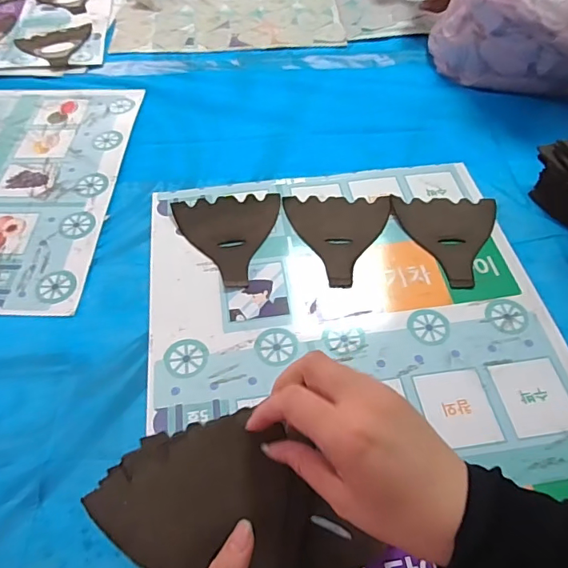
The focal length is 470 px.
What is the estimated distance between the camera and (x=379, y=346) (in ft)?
1.439

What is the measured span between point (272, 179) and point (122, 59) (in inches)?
14.16

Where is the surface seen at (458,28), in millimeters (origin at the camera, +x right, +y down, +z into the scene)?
(241, -354, 655)

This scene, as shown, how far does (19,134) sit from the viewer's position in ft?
2.055

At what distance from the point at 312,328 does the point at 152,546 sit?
0.785 feet

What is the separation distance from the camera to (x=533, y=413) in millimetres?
403

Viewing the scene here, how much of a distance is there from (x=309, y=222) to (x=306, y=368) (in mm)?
277

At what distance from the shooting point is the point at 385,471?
0.233 meters

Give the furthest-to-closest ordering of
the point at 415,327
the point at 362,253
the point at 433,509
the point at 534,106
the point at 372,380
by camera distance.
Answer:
the point at 534,106 → the point at 362,253 → the point at 415,327 → the point at 372,380 → the point at 433,509

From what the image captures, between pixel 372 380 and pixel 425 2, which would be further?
pixel 425 2

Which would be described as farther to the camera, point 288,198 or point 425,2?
point 425,2

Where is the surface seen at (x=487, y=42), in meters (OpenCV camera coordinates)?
(0.266, -0.316, 0.619)

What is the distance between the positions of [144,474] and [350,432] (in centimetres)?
13.0

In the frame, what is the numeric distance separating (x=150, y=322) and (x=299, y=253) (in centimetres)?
16.8

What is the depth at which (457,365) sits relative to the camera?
430mm

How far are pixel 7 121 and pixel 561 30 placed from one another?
71.0 cm

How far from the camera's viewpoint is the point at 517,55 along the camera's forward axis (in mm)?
603

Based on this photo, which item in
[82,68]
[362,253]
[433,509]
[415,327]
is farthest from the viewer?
[82,68]

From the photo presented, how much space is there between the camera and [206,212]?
1.759 feet

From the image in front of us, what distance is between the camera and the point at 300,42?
761 mm

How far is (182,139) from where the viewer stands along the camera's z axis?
616mm

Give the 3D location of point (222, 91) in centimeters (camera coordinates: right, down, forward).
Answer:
(-8.7, -27.3, 67.0)

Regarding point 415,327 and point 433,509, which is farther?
point 415,327
